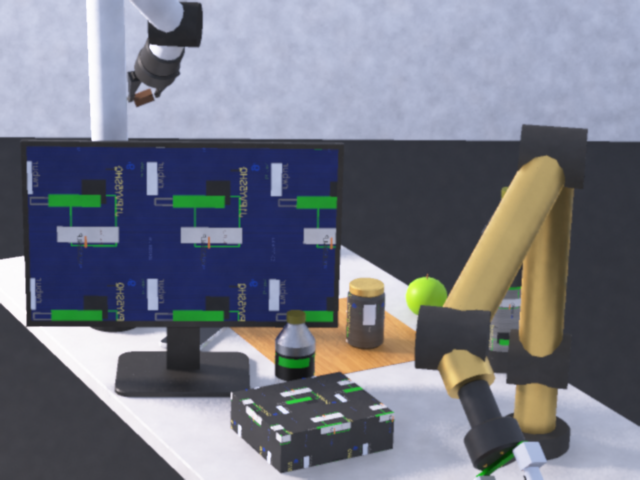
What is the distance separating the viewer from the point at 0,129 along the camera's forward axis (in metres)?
6.665

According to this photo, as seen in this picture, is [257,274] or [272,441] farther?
[257,274]

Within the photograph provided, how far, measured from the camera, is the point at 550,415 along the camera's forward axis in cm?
269.8

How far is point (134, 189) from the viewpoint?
111.66 inches

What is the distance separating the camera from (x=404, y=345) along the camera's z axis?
3100 mm

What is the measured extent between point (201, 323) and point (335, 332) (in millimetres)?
318

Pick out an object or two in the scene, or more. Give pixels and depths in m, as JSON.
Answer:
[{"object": "jar", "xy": [365, 313], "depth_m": 3.049}, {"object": "box", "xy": [311, 421], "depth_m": 2.660}]

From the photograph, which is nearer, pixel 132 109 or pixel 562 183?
pixel 562 183

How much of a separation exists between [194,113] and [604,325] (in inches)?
86.29

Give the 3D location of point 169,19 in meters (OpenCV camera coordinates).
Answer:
(-0.258, -0.379, 3.065)

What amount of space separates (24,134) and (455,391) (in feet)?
15.076

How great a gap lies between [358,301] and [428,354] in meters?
0.743

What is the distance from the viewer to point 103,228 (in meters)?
2.855

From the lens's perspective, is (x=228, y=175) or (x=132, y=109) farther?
(x=132, y=109)

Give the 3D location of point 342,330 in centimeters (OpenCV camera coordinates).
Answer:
(4.0, 16.0, 315.7)

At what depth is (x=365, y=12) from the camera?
6607mm

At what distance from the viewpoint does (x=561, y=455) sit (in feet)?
8.875

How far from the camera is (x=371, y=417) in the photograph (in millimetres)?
2681
